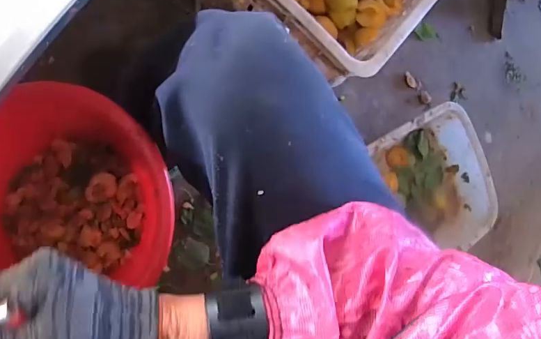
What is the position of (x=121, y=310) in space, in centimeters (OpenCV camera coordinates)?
(-8.4, 8.2, 22.7)

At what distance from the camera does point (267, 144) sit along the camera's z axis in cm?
27.1

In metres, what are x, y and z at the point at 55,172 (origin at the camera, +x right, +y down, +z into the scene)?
(-0.326, 0.001, 0.597)

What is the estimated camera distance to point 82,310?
210 mm

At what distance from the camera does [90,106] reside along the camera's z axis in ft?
1.607

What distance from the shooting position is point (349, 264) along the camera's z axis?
27.1 centimetres

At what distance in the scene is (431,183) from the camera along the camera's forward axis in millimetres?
837

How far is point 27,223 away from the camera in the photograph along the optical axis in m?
0.578

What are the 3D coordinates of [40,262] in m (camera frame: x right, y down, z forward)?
(-0.126, 0.051, 0.209)

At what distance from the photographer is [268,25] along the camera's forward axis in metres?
0.281

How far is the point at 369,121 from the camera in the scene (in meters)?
0.809

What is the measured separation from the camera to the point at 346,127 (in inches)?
11.85
